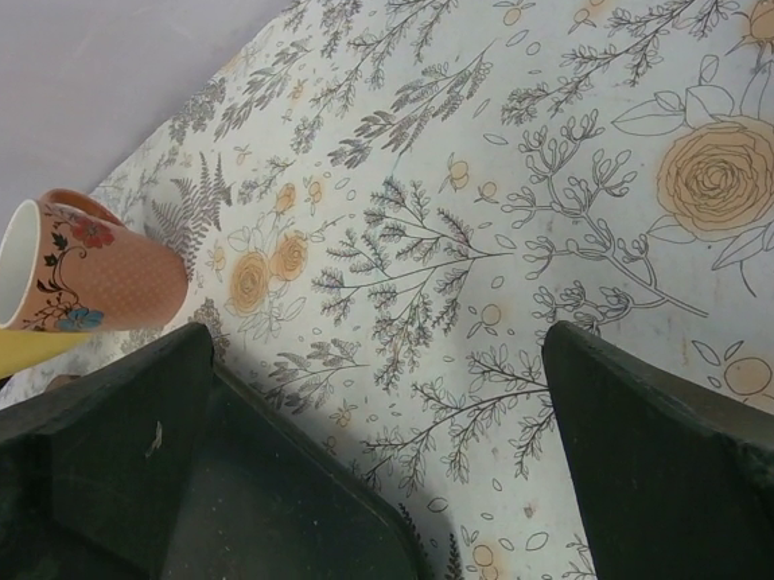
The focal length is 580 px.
remaining fingertip advance to the yellow mug near (8, 350): 12.8 centimetres
the pinkish patterned mug near (88, 277) approach depth from the gripper tips: 14.1 centimetres
the pinkish patterned mug near (88, 277) L/R of the fingertips: left
